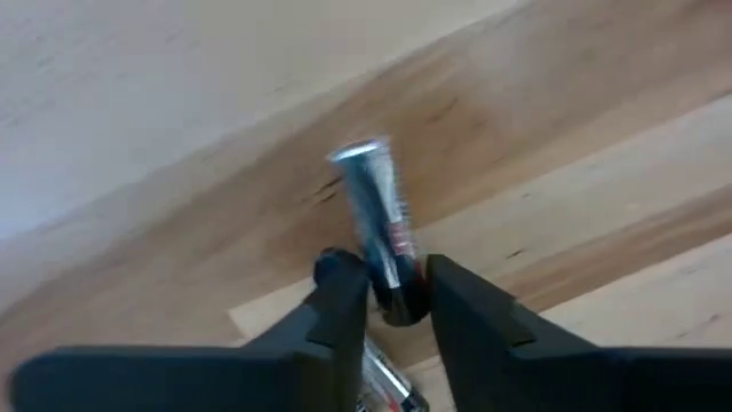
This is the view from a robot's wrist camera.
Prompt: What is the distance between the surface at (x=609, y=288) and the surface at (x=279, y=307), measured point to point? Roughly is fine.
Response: 103 mm

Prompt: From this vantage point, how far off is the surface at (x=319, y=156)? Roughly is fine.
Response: 95 mm

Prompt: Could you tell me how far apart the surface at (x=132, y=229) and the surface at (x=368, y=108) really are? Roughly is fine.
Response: 70 mm

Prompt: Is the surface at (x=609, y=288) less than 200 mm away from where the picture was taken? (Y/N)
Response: Y

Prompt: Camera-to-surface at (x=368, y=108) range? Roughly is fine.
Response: 92 mm

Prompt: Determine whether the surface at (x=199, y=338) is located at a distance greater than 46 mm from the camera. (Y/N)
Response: Y

